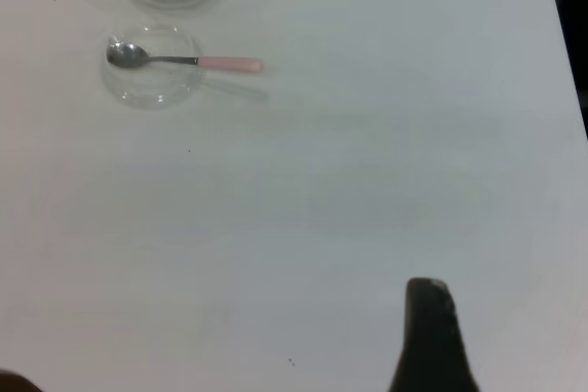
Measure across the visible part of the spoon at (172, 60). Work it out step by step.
Physical size ≈ 13.2 cm
Opposite edges: (105, 52), (255, 72)
Size in the image = √((255 − 105)² + (72 − 52)²) = 151 px
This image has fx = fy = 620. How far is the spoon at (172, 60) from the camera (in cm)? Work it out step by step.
Distance from the camera = focal length × physical size ÷ size in the image = 620 × 13.2 ÷ 151 = 54.2 cm
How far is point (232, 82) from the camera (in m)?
0.55
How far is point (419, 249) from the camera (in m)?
0.48
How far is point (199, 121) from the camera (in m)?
0.53
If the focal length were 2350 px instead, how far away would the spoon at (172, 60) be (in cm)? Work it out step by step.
Distance from the camera = focal length × physical size ÷ size in the image = 2350 × 13.2 ÷ 151 = 205.4 cm
